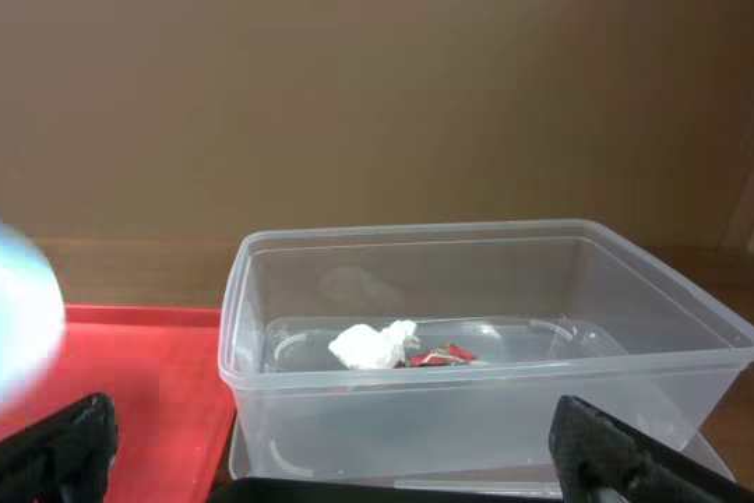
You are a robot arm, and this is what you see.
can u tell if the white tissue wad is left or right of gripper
From what I can see, right.

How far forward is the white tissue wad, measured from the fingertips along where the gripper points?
The white tissue wad: 0.22 metres.

